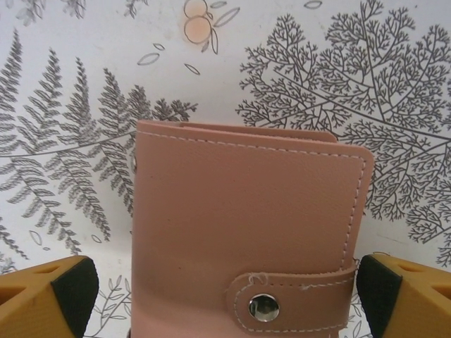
The vertical direction in the picture that takes the card holder at pixel (x=247, y=232) to the metal snap is down.
As seen in the photo, from the gripper the metal snap is off to the right.
